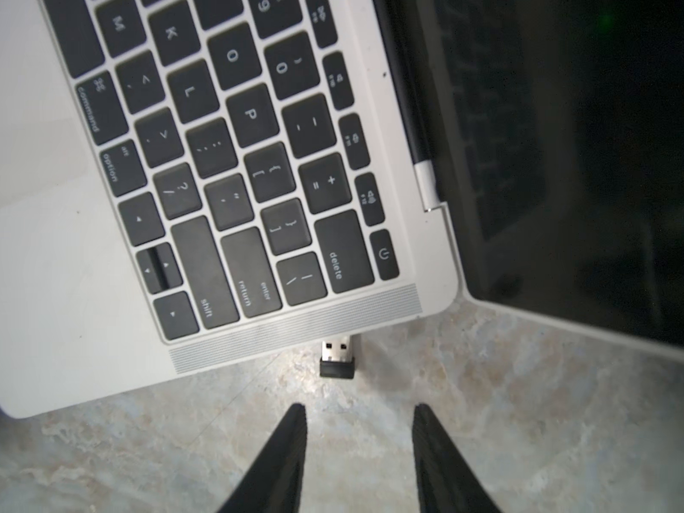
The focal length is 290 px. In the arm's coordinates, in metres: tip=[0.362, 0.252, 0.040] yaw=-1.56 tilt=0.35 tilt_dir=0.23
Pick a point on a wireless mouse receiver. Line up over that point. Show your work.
Wireless mouse receiver: at (338, 358)
Where the gripper would land: (369, 374)
Gap right in the picture ≈ -0.012 m
Gap up in the picture ≈ 0.008 m
Picture right, in the arm's axes = (cos(yaw), sin(yaw)) = (cos(-1.56), sin(-1.56)) = (0.011, -1.000)
Picture up, in the arm's axes = (-sin(yaw), cos(yaw)) = (1.000, 0.011)
Move = gap right * picture right + gap up * picture up = -0.012 * (0.011, -1.000) + 0.008 * (1.000, 0.011) = (0.008, 0.012) m
Goal = tip + move = (0.362, 0.252) + (0.008, 0.012) = (0.370, 0.264) m
Length of the move = sqrt(0.008^2 + 0.012^2) = 0.014 m
Lined up before the move (within 0.02 m)? 0.014 < 0.02, so yes
